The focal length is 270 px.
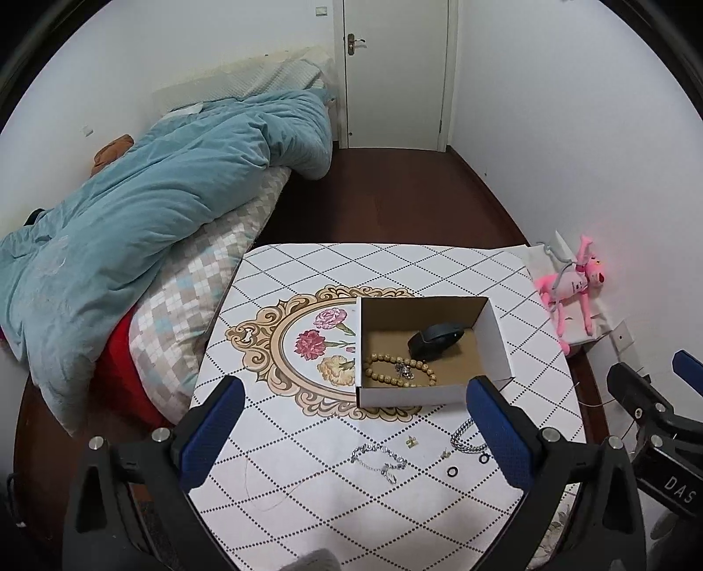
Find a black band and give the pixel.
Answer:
(436, 337)

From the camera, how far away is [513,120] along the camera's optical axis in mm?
987

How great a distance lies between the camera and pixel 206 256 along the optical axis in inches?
18.27

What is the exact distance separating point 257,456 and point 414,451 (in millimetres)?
188

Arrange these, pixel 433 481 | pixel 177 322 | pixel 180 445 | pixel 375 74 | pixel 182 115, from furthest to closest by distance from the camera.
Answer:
pixel 375 74 → pixel 182 115 → pixel 177 322 → pixel 433 481 → pixel 180 445

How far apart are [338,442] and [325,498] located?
0.07 m

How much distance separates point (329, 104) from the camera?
1.56m

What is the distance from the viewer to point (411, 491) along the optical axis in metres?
0.24

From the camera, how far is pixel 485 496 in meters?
0.23

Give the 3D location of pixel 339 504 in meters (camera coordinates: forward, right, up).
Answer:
(0.235, -0.016, -0.227)

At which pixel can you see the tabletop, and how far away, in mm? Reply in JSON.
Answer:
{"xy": [394, 272], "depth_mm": 459}

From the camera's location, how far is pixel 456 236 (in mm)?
1259

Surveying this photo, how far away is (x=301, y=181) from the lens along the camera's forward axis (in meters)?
1.65

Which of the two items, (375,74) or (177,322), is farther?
(375,74)

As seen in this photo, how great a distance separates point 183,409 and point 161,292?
201mm

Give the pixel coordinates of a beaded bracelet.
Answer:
[398, 371]

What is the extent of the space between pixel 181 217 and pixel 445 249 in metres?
0.50

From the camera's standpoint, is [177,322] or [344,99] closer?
[177,322]

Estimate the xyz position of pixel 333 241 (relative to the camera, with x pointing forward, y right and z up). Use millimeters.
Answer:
(1229, -96, 266)

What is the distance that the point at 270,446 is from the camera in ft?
0.92
